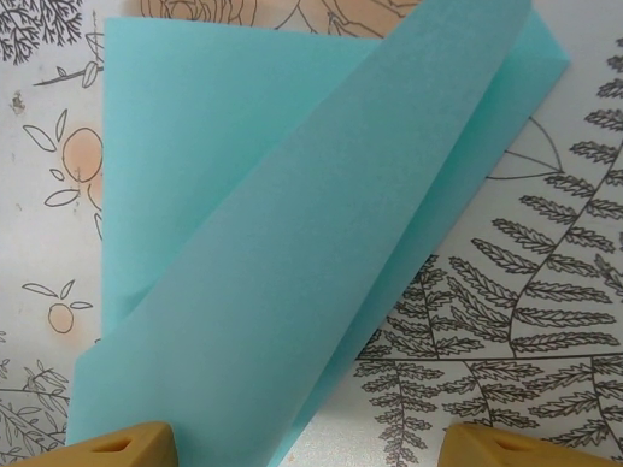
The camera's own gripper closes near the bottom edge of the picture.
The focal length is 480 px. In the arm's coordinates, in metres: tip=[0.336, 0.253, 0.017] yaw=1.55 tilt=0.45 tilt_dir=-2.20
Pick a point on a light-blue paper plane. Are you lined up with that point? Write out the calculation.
Light-blue paper plane: at (289, 170)
Spot straight below the gripper: (326, 426)
Error right in the image ≈ -0.004 m
Error up in the image ≈ 0.053 m
Image right, in the arm's axes = (cos(yaw), sin(yaw)) = (cos(1.55), sin(1.55)) = (0.021, 1.000)
Image up, in the arm's axes = (-sin(yaw), cos(yaw)) = (-1.000, 0.021)
Move = error right × image right + error up × image up = -0.004 × (0.021, 1.000) + 0.053 × (-1.000, 0.021) = (-0.053, -0.003) m
New position = tip + move = (0.336, 0.253) + (-0.053, -0.003) = (0.283, 0.250) m
Length of the move = √((-0.053)² + (-0.003)²) = 0.053 m
Lined up (within 0.02 m)? 0.053 ≥ 0.02, so no
